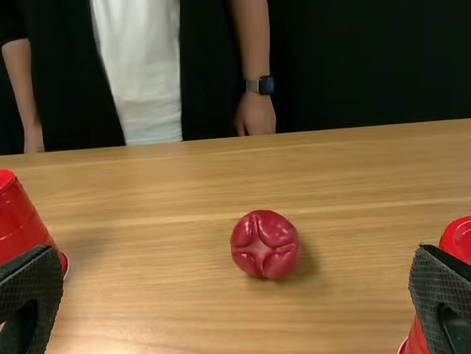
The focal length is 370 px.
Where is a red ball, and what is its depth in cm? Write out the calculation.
Location: (265, 245)
Edge pixels: (265, 210), (265, 279)
Size in the image = 279 − 210 = 69 px
True size ≈ 6.0 cm
Depth = focal length × true size ÷ size in the image = 370 × 6.0 ÷ 69 = 32.2 cm
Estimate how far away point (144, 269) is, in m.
0.364
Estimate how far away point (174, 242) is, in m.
0.399
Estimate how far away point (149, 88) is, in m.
0.663
